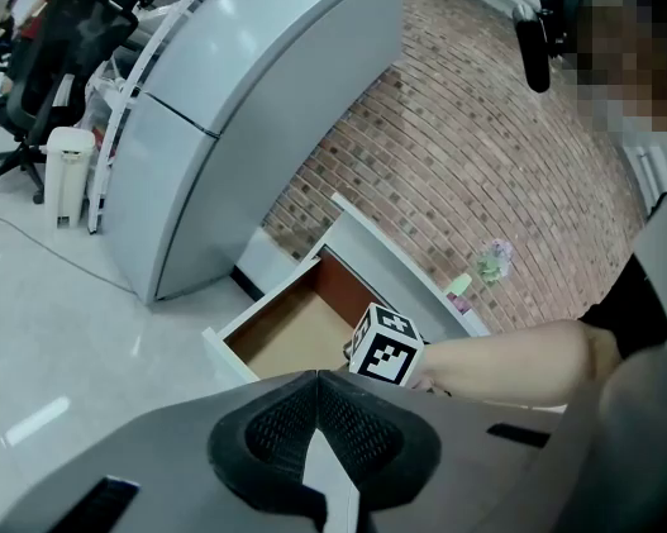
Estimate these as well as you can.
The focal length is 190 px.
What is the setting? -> It is an indoor room with a glossy pale floor, an office-style chair and pale furniture.
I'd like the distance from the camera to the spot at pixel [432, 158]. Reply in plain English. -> Roughly 837 millimeters from the viewpoint.
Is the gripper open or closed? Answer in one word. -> Closed
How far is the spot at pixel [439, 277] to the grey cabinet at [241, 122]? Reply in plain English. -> About 1051 millimeters.
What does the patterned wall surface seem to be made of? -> It seems to be made of small bricks or brick-look tiles.
